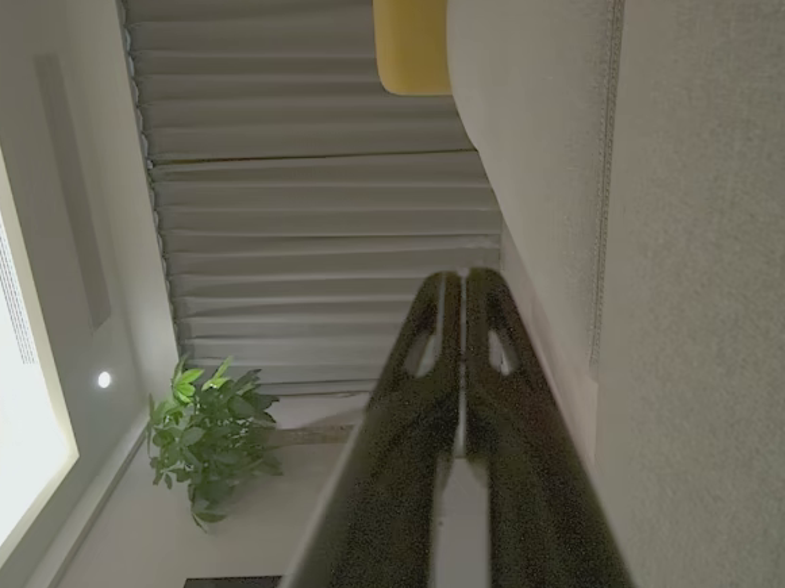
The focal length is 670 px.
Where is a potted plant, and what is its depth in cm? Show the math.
Position in the image: (212, 422)
Opposite edges: (173, 385), (246, 480)
Apparent span = √((246 − 173)² + (480 − 385)²) = 120 px
Physical span ≈ 59.5 cm
Depth = focal length × physical span ÷ apparent span = 670 × 59.5 ÷ 120 = 332.2 cm
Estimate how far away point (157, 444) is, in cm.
321.3
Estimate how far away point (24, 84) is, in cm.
291.2
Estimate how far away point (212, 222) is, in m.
3.707
